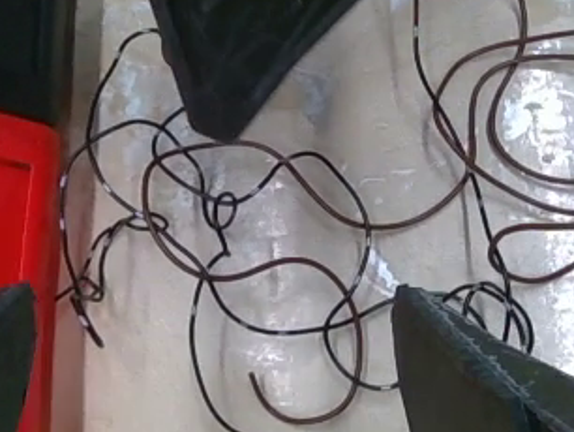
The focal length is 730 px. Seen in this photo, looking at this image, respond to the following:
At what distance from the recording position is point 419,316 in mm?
133

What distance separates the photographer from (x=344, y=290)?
24.0 centimetres

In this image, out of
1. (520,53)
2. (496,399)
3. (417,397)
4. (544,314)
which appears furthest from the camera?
(520,53)

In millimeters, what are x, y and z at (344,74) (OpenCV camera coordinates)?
(20, -50, 258)

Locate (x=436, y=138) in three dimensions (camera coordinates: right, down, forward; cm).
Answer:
(5.0, -2.6, 24.7)

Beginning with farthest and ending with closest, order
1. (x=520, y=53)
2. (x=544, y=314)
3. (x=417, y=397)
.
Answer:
(x=520, y=53) → (x=544, y=314) → (x=417, y=397)

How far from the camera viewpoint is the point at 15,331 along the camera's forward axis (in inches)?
5.29

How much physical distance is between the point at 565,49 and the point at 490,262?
0.253ft

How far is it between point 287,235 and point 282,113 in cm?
4.4

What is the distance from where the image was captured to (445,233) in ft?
0.78

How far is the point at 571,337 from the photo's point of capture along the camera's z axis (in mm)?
226

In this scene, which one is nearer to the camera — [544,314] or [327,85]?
[544,314]

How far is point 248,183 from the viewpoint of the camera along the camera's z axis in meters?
0.25

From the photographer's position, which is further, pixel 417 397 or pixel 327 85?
pixel 327 85

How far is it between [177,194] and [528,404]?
0.18m

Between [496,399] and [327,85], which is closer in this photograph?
[496,399]

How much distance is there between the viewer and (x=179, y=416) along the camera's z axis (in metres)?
0.24

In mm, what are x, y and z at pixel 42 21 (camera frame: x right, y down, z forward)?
(-84, -66, 243)

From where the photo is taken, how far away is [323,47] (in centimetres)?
26.2

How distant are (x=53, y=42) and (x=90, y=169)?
48mm

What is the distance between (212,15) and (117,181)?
124 millimetres

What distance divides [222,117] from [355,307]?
0.09 m

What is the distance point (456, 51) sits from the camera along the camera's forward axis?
9.98 inches
